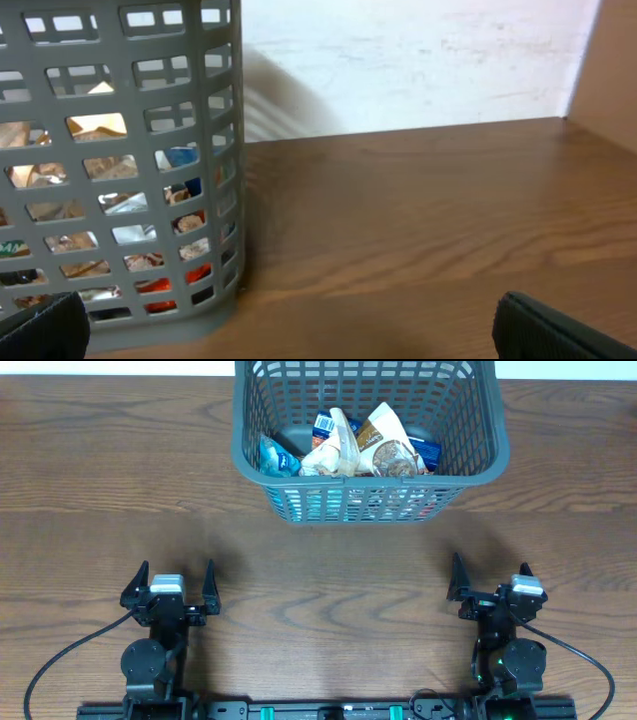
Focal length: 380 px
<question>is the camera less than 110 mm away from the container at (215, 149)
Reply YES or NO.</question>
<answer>NO</answer>
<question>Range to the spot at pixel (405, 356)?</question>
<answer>276 mm</answer>
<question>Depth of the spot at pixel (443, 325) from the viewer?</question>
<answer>299 mm</answer>
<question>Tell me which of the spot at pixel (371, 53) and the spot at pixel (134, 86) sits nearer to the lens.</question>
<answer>the spot at pixel (134, 86)</answer>
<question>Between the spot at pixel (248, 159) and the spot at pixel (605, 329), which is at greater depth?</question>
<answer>the spot at pixel (248, 159)</answer>
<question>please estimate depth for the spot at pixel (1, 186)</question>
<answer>181 mm</answer>
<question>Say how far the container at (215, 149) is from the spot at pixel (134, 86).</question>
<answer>63 mm</answer>
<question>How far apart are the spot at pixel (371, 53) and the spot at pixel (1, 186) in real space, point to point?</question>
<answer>502 mm</answer>
